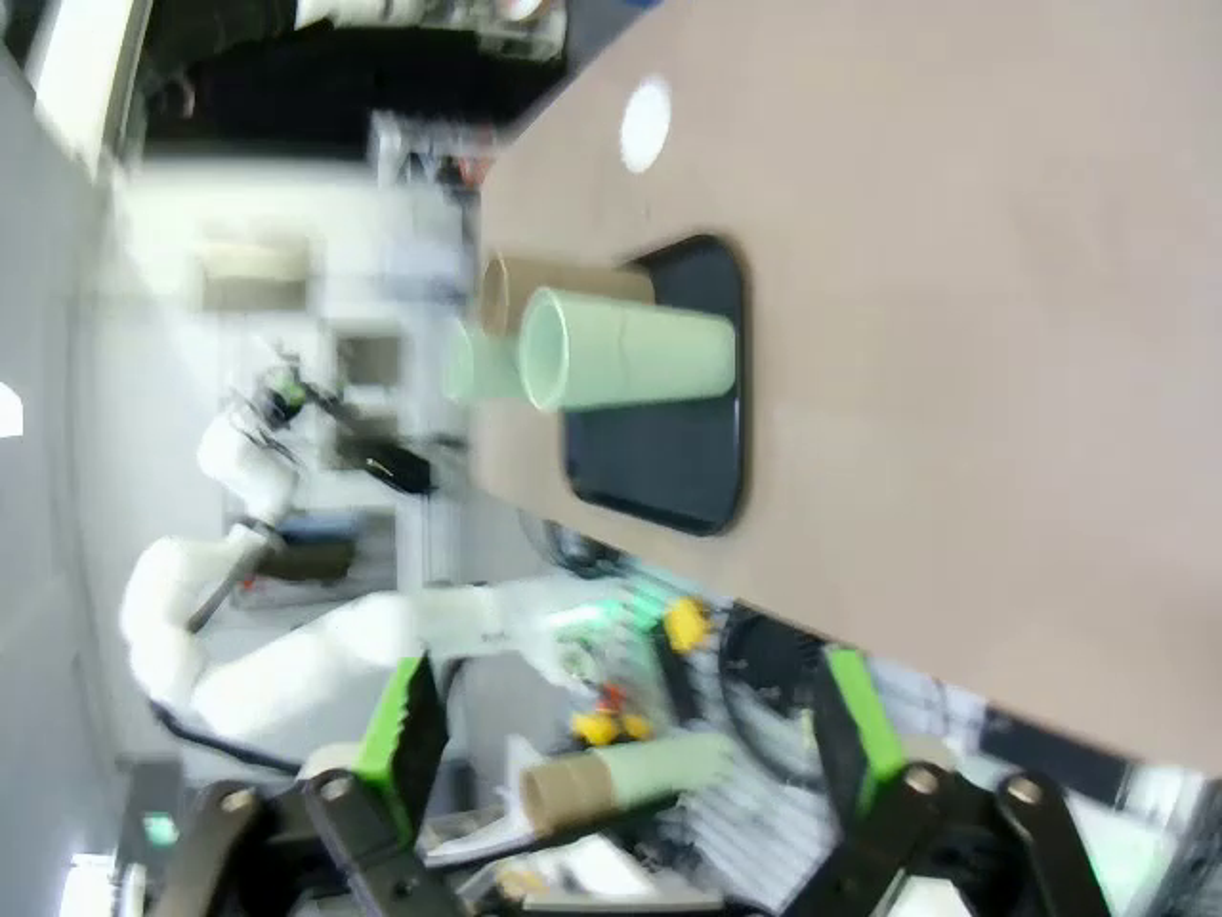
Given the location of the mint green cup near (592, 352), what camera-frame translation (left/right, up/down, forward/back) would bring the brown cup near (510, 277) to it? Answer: 7.4 cm right, 8.5 cm down and 9.7 cm back.
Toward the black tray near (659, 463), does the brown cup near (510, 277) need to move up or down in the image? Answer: Down.
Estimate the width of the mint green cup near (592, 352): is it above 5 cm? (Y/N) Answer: Y.
